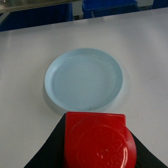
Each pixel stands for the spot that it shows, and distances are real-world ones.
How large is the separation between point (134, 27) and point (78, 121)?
454 mm

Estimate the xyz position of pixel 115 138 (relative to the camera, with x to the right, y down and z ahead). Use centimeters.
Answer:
(1.4, 2.4, 6.1)

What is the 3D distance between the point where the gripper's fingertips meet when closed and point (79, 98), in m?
0.21

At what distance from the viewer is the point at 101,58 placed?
374mm

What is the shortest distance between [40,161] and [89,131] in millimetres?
25

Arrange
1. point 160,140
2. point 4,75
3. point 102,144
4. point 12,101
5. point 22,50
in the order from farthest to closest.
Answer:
point 22,50, point 4,75, point 12,101, point 160,140, point 102,144

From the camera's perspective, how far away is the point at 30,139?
27.4cm

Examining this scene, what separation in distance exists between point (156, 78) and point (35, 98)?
289 millimetres

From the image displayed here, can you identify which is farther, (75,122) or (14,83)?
(14,83)

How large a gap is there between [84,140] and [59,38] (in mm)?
422

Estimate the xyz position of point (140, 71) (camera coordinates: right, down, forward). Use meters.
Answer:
(0.140, -0.031, 0.350)

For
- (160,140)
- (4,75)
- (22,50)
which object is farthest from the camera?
(22,50)

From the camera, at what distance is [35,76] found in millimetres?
361

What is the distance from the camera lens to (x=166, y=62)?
1.188 ft

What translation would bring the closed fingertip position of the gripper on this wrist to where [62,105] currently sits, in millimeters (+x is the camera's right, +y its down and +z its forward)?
(-50, 22, 197)

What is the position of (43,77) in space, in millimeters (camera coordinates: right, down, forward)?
(-105, -16, 358)

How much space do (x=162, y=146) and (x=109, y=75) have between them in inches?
7.03

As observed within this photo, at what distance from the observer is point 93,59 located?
14.85 inches

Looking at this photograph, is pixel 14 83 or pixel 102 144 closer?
pixel 102 144

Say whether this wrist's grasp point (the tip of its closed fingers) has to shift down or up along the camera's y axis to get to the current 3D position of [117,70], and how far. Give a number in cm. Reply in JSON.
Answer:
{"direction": "up", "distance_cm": 5.7}

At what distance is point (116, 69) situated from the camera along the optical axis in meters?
0.35

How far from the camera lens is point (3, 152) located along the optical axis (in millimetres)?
263

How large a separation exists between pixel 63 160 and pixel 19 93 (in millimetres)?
312

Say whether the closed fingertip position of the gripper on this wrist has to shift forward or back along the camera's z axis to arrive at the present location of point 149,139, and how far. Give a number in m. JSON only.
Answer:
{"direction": "forward", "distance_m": 0.163}

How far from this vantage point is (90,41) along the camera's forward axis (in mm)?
423

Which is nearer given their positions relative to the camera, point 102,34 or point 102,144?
point 102,144

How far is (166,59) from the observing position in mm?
368
